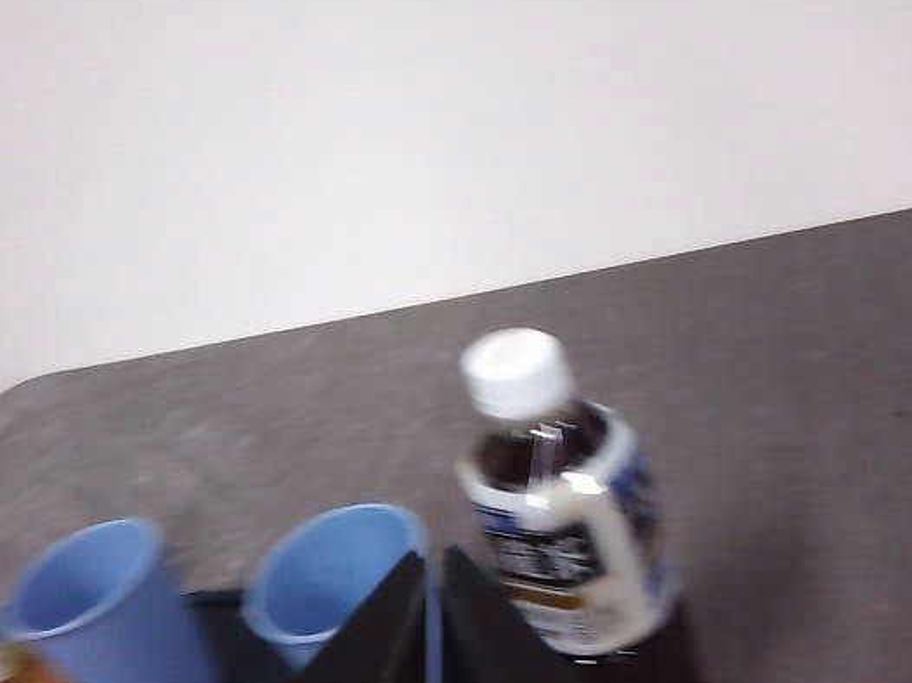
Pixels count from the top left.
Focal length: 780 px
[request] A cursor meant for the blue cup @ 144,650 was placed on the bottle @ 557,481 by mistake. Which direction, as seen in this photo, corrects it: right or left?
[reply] left
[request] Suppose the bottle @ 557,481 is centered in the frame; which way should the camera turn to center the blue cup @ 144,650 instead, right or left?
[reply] left
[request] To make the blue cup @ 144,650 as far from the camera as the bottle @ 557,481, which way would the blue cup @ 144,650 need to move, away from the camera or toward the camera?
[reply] toward the camera
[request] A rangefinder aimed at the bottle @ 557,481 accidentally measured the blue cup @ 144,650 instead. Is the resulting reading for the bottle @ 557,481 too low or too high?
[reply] too high
